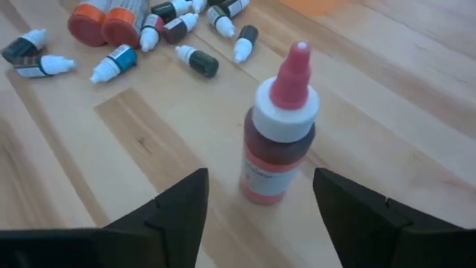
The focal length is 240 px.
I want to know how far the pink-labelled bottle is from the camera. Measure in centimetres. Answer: 9.9cm
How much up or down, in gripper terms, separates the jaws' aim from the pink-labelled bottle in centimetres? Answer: 2.3cm up
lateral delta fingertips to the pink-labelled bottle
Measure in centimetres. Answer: 0.6cm to the right
